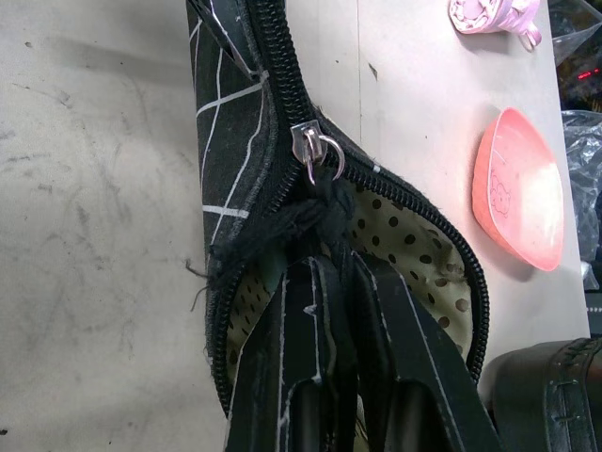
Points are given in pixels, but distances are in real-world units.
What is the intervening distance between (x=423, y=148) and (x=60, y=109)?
26.0cm

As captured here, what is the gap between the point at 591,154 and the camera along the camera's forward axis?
758mm

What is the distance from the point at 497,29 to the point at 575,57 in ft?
1.890

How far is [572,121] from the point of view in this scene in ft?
2.489

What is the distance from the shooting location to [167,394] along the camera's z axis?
0.170 m

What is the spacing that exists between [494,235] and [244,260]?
11.59 inches

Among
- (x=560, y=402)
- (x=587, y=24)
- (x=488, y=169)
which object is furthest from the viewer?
(x=587, y=24)

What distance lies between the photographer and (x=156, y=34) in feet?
0.626

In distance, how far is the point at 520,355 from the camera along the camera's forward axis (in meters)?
0.314

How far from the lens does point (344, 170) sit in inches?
3.61

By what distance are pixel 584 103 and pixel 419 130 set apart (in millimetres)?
764

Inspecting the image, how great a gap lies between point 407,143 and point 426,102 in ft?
0.176

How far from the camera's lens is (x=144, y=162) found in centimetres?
17.9

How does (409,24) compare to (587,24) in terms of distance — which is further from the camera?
(587,24)

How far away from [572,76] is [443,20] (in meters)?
0.635

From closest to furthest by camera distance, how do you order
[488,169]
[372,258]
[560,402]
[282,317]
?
[282,317]
[372,258]
[560,402]
[488,169]

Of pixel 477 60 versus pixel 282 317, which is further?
pixel 477 60

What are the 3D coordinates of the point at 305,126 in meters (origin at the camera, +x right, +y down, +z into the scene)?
(0.002, -0.024, 0.088)

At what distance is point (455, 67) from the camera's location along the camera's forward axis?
0.361 meters

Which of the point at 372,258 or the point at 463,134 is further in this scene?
the point at 463,134

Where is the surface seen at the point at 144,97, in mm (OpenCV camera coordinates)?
(-75, -64, 183)

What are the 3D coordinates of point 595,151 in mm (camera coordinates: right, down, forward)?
(616, -155, 754)

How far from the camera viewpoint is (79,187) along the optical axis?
0.529 feet
